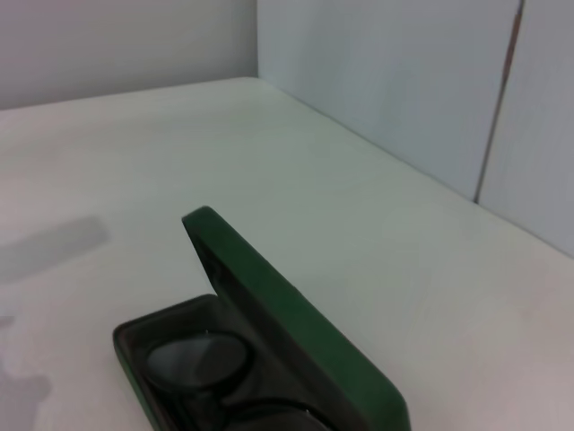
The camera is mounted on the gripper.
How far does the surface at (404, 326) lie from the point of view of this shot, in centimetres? It's roughly 35.4 cm from the lens.
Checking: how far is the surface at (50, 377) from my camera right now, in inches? The surface at (50, 377) sits about 12.2 in away.
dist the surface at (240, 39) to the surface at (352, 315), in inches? About 20.4 in, straight-line.
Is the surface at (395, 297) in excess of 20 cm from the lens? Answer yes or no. yes
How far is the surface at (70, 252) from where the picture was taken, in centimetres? It's roughly 40.9 cm from the lens.
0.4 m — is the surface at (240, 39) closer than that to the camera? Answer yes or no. no
